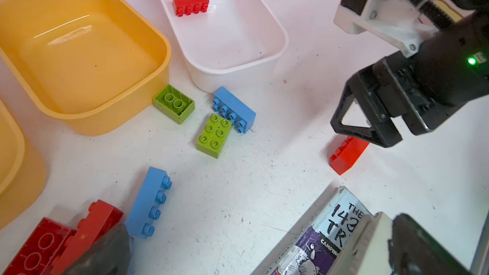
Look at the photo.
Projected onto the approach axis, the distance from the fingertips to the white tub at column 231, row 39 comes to 37.5 cm.
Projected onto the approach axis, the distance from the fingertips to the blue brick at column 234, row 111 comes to 21.7 cm.
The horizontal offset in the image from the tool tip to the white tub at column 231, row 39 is 1.4 cm left.
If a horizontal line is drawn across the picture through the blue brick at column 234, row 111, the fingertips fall below it.
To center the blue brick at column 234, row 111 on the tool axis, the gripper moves 0.8 cm left and 5.8 cm down.
